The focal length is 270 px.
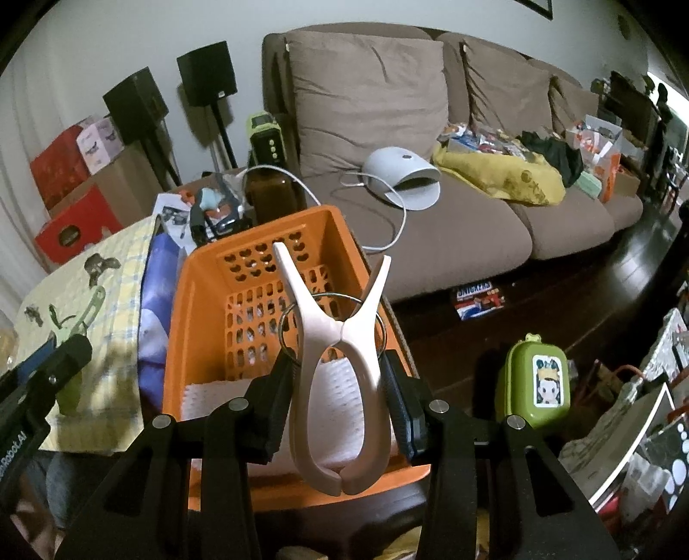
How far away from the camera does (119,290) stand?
0.260 m

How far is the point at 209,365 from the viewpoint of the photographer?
0.287m

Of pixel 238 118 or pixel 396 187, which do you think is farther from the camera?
pixel 238 118

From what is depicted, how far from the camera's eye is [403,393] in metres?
0.083

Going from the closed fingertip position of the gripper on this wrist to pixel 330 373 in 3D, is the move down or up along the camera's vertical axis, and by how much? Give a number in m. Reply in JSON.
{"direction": "down", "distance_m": 0.038}

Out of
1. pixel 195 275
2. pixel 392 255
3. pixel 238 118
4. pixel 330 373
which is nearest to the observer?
pixel 330 373

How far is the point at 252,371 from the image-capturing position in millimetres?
299

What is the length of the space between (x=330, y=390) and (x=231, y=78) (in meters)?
0.952

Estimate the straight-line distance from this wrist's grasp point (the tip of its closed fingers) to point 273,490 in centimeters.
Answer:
13.4

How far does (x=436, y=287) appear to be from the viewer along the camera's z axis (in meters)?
0.541

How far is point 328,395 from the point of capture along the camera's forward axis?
8.12 inches

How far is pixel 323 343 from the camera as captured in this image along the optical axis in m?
0.105

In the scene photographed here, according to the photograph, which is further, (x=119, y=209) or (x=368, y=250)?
(x=119, y=209)

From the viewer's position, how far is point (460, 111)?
755mm

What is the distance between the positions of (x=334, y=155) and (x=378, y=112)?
0.635ft

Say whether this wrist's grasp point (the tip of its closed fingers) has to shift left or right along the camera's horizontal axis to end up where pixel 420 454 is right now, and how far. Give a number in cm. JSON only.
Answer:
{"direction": "right", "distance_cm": 2.3}

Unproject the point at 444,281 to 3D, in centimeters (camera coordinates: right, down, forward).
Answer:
(22.5, -1.0, 53.1)

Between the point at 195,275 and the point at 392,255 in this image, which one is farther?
the point at 392,255

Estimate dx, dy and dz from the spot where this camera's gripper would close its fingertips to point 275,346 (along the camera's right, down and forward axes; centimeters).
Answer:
(-7.8, 3.9, 18.6)

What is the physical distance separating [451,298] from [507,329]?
237mm

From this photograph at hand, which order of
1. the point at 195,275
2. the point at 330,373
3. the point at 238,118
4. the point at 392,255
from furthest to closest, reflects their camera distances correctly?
the point at 238,118 > the point at 392,255 > the point at 195,275 > the point at 330,373

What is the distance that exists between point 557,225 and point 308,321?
795mm

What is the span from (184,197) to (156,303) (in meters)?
0.569

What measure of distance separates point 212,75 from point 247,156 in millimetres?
443

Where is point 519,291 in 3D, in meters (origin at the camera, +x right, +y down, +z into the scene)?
(0.710, 0.022, 0.859)

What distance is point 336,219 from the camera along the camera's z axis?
32.7 centimetres

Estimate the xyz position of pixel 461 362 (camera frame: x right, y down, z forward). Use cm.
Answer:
(38.3, 23.9, 73.4)
